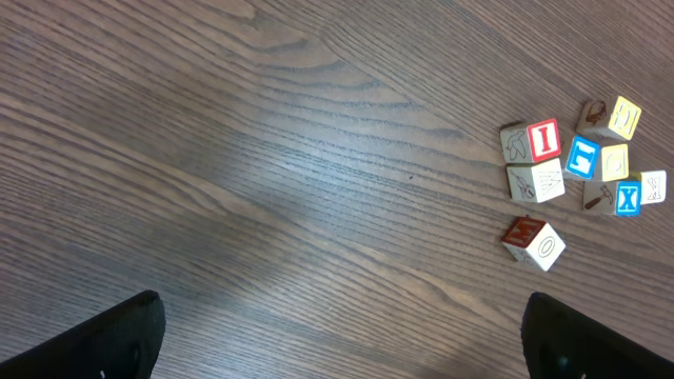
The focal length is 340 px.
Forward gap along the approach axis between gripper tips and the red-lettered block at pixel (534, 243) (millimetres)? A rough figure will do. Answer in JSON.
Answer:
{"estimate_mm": 158}
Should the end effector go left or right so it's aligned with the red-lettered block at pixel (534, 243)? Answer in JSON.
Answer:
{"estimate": "right"}
